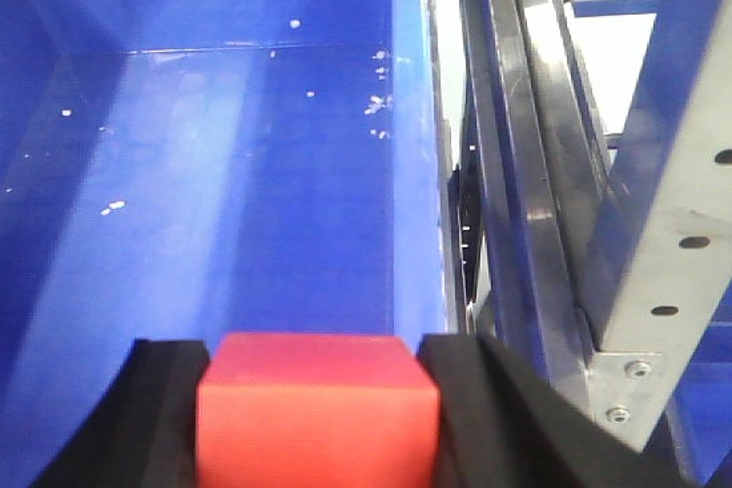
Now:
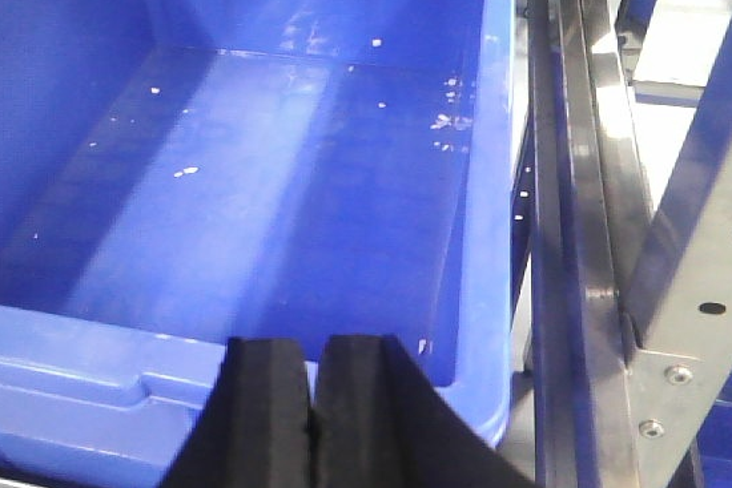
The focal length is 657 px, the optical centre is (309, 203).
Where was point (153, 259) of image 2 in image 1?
[93, 317]
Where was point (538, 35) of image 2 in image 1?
out of view
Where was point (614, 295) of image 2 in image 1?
[567, 289]
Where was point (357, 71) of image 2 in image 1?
[280, 56]
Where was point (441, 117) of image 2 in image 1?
[373, 99]
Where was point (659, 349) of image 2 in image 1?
[617, 350]
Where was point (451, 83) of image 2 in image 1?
[380, 56]
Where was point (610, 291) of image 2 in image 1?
[563, 285]
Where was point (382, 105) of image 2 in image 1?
[311, 94]
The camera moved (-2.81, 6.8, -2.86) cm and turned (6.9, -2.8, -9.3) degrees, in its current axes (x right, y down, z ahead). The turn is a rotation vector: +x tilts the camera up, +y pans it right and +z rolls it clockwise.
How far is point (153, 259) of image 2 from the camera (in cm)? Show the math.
Same point in image 1: (93, 317)
Lens distortion: small
Without the rotation = (93, 317) rotated by (-6.9, 2.8, 9.3) degrees = (101, 363)
Disparity in y = 363 - 259 = 104 px
Pixels from centre = 363 - 203 = 160 px
Depth = (focal length * move down - pixels from centre * move ahead) / disparity = (657 * 6.8 - 160 * (-2.86)) / 104 = (4467.6 - (-457.6)) / 104 = 4925.2 / 104 = 47.4 cm
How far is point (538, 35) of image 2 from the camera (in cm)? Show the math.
Same point in image 1: out of view, so can't triangulate
Depth ≈ 72.0 cm
